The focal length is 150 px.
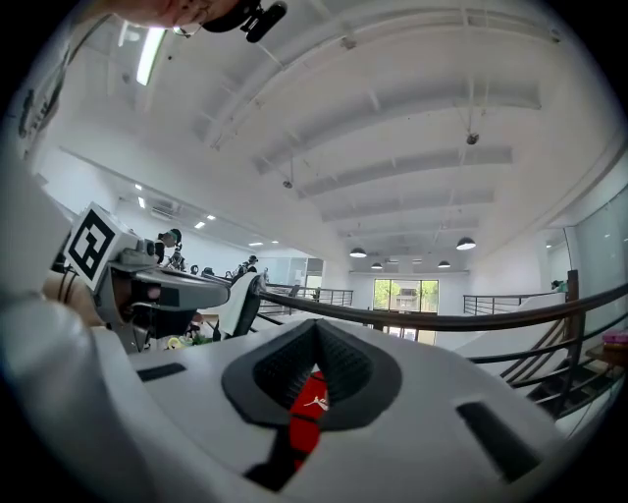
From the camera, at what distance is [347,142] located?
255.7cm

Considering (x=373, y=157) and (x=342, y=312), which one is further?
(x=373, y=157)

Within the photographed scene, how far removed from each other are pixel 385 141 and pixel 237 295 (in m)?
3.371

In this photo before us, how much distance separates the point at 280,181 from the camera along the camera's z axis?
3.740 meters

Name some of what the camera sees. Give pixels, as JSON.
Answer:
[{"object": "red backpack", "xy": [309, 404]}]

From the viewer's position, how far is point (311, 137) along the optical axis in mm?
2478

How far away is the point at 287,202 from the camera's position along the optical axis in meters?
4.218

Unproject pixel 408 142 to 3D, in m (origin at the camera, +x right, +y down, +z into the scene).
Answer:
(1.789, -2.017, 2.235)

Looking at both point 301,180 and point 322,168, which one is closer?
point 322,168

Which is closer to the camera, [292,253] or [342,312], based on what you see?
[342,312]

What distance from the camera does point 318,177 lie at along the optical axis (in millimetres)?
3718

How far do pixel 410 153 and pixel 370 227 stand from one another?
3338 millimetres

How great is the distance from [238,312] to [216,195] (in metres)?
2.759

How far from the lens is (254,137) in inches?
95.92

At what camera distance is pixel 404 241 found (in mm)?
5656

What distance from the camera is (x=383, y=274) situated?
6.592m

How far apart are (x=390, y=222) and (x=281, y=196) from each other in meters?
3.856

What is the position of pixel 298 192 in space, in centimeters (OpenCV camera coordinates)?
(-54.0, -170.6, 440.4)
